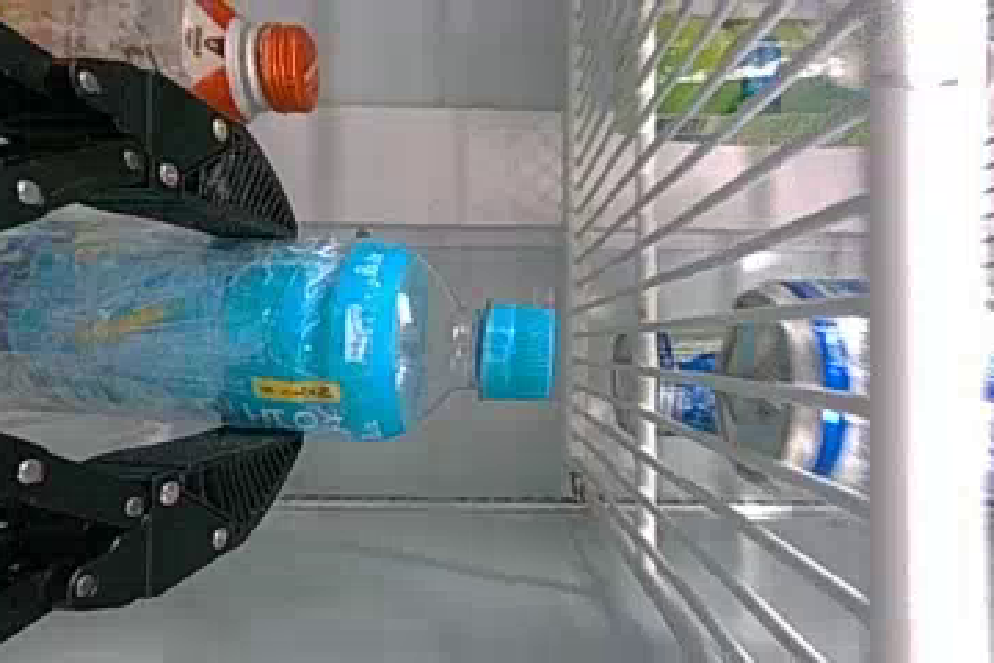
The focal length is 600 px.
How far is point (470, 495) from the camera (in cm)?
41.9
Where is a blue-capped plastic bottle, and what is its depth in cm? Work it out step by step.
Position in the image: (310, 338)
Opposite edges: (266, 426), (277, 244)
Apparent size = √((277 − 266)² + (426 − 244)²) = 182 px
Actual size ≈ 5.6 cm
Distance from the camera = focal length × actual size / apparent size = 600 × 5.6 / 182 = 18.5 cm
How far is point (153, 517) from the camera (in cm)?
12.3
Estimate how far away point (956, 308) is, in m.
0.08
